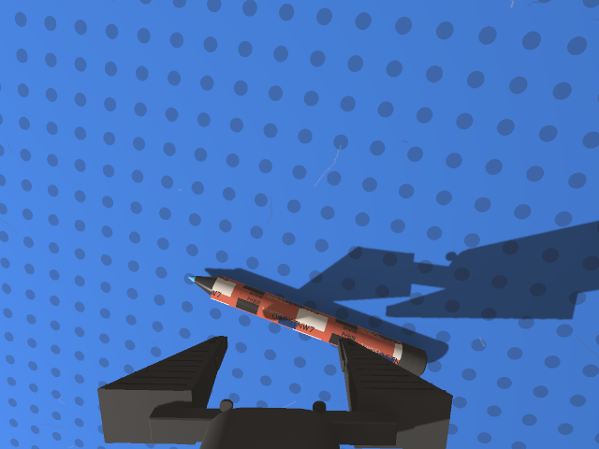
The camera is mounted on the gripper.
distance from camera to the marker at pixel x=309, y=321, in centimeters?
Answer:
19.1 centimeters
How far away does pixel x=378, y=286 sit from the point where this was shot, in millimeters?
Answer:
195 millimeters
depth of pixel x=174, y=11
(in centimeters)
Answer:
18.1 centimeters
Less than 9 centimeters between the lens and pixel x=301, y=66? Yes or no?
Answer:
No
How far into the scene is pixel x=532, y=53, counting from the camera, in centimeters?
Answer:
15.8 centimeters
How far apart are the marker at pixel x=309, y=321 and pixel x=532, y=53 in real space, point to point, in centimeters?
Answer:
17.8 centimeters
